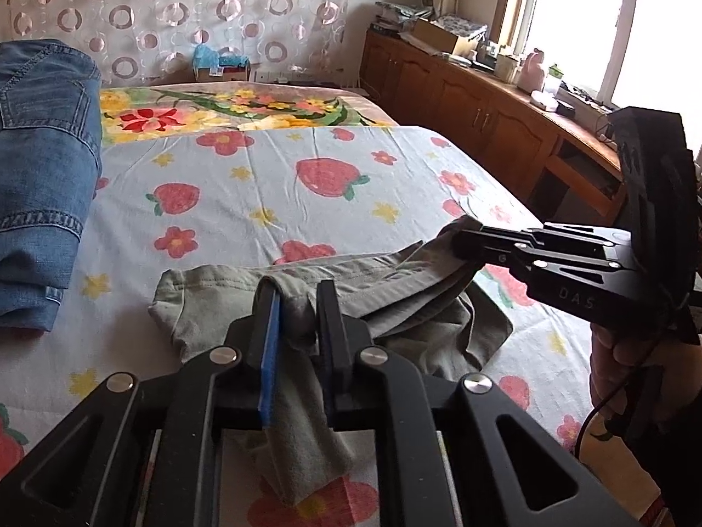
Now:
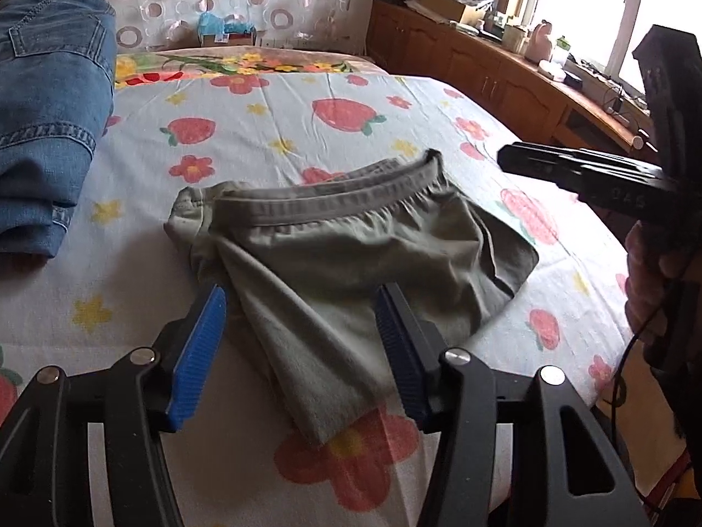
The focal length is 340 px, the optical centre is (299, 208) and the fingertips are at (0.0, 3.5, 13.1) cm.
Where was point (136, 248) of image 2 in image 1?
[123, 324]
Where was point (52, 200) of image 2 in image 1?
[45, 284]
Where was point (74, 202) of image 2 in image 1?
[65, 285]
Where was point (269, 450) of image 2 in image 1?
[242, 510]
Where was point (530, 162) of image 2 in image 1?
[485, 251]
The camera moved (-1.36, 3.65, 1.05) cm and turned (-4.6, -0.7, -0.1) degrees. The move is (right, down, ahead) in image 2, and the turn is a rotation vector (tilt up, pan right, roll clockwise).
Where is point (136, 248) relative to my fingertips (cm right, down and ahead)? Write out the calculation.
Same point in image 1: (123, 324)
Lens distortion: too large to triangulate
Estimated depth: about 18.9 cm
Right of the camera: about -10.0 cm
Down from the camera: about 2.4 cm
Offset = (right, down, depth) - fingertips = (-10.0, 2.4, 18.9) - (0.0, 3.5, 13.1) = (-10.0, -1.1, 5.8) cm
Would closing now pinch that exact spot? no
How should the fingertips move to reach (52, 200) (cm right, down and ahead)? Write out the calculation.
Same point in image 1: (45, 284)
Lens distortion: too large to triangulate
Estimated depth: about 14.9 cm
Right of the camera: about -13.5 cm
Down from the camera: about -0.5 cm
Offset = (right, down, depth) - fingertips = (-13.5, -0.5, 14.9) - (0.0, 3.5, 13.1) = (-13.5, -4.0, 1.8) cm
Would closing now pinch that exact spot? no
